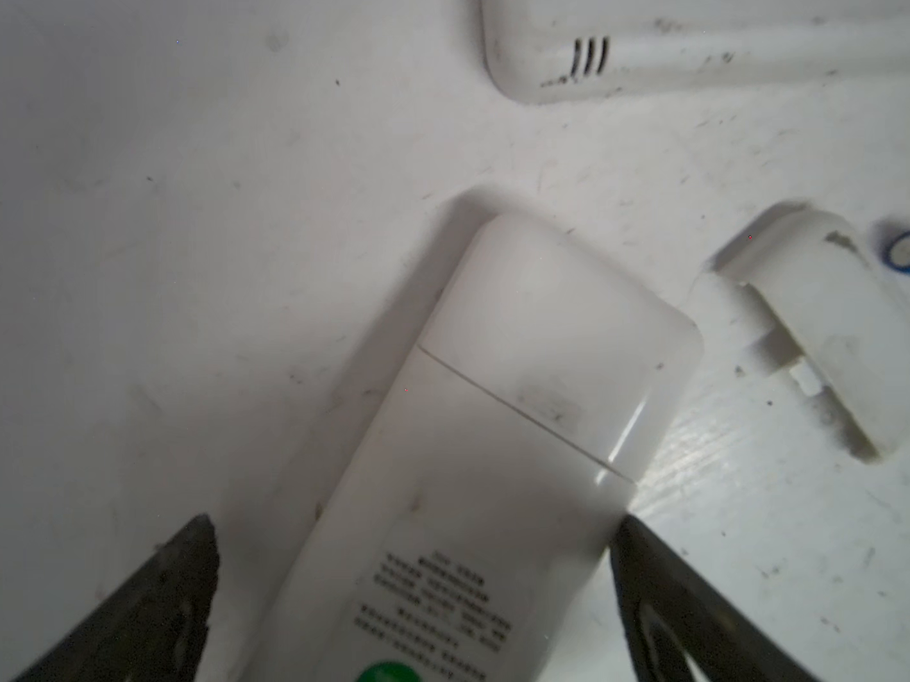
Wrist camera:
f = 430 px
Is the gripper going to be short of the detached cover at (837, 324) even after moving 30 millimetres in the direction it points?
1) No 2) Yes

1

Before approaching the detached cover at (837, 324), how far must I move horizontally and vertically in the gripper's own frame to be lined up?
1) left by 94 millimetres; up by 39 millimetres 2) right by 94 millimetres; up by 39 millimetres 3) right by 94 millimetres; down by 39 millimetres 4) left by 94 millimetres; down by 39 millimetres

2

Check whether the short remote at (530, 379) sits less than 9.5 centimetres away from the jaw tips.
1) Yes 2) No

1

